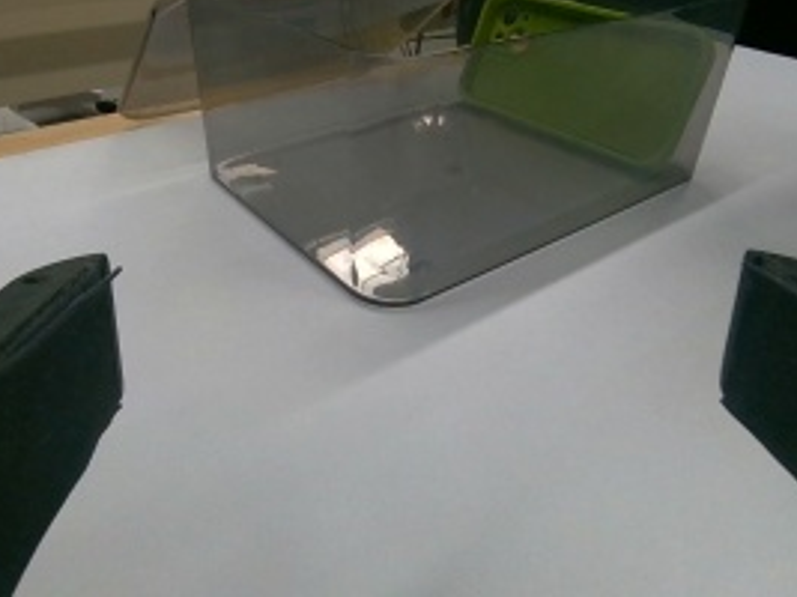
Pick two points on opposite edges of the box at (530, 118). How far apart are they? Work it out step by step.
True size ≈ 25.2 cm
Endpoints: (207, 144), (712, 105)
Size in the image = √((712 − 207)² + (144 − 105)²) = 507 px
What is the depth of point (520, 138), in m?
0.246
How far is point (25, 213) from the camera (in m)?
0.314
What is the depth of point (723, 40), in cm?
30.2
